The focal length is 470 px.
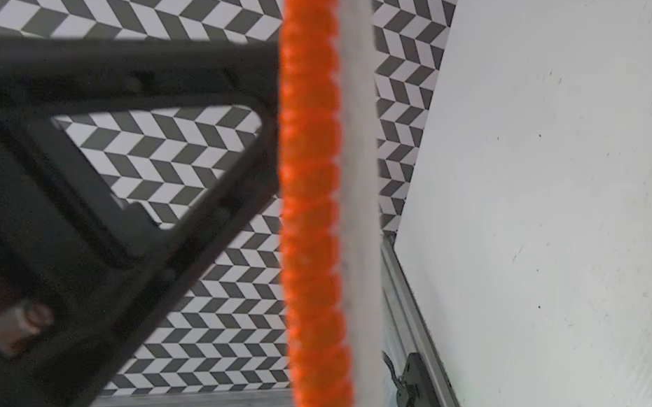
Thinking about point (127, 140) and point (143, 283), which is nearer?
point (143, 283)

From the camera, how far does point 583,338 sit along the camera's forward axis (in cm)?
25.2

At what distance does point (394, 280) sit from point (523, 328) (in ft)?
0.86

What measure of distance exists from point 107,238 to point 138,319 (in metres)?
0.02

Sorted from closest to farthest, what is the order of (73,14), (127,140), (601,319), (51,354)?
1. (51,354)
2. (601,319)
3. (73,14)
4. (127,140)

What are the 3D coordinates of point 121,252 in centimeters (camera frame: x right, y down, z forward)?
(-3.9, 1.0, 11.3)

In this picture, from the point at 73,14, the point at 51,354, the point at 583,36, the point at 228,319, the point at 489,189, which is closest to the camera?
the point at 51,354

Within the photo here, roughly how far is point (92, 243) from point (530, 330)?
0.28 m

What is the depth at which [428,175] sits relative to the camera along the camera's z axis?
513 mm

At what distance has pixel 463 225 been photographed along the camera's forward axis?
0.42 meters

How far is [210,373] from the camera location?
0.73 meters

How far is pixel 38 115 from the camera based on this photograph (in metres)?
0.10

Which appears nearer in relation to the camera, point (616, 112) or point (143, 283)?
point (143, 283)

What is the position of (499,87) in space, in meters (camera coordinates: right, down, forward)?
(0.148, -0.093, 0.379)

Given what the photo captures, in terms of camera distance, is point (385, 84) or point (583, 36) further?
point (385, 84)

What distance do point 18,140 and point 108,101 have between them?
0.02 meters

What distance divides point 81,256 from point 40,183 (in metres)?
0.01

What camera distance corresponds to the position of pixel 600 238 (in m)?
0.25

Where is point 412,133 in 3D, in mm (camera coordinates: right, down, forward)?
(116, -84, 604)

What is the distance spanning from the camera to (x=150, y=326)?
4.36 inches

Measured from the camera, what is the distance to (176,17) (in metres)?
0.53

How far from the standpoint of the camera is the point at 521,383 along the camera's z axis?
1.012 feet

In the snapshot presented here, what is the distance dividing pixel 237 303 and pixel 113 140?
0.778 feet
